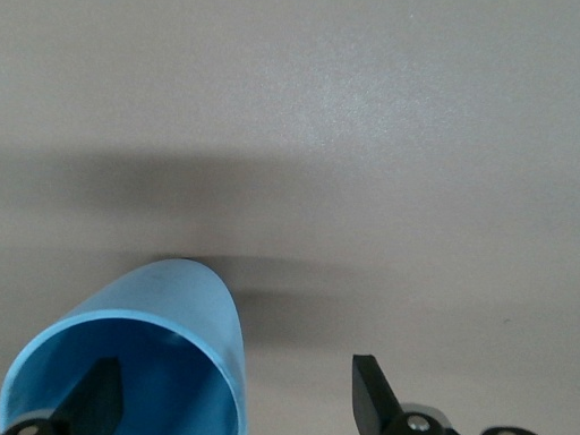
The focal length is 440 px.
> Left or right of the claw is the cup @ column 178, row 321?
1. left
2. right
1
